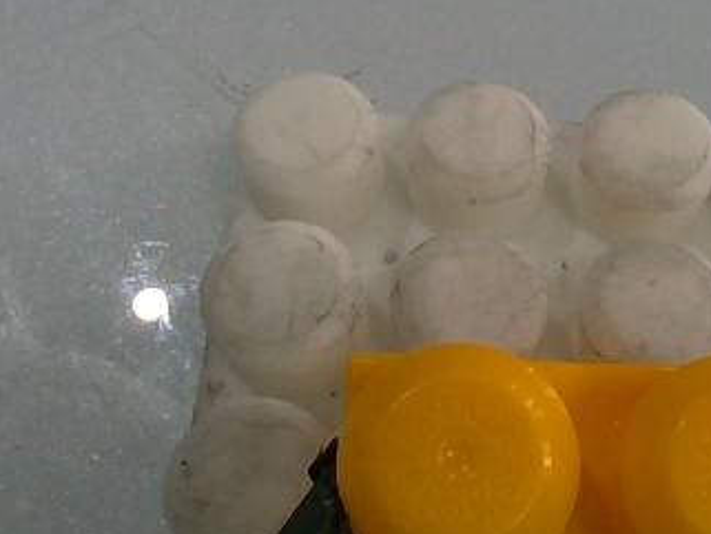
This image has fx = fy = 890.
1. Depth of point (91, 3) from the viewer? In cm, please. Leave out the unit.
21.7
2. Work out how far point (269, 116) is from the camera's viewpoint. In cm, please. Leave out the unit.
16.5
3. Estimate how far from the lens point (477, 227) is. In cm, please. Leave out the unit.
15.4
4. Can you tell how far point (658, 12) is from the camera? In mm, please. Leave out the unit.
203
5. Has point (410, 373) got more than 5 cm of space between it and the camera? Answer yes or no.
yes
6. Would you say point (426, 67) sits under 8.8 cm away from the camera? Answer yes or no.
no
